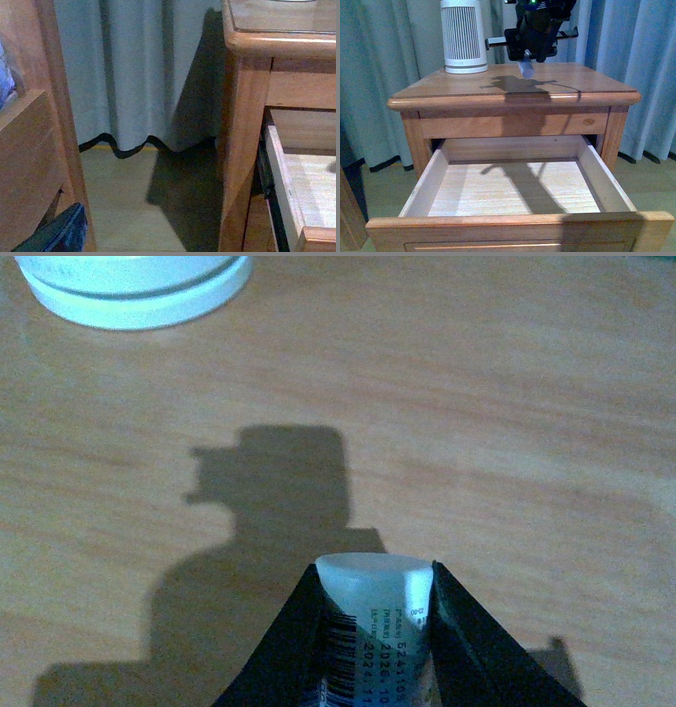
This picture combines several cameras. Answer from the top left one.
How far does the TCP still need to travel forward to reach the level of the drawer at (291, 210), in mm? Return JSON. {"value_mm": 130}
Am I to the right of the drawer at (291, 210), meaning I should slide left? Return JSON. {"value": false}
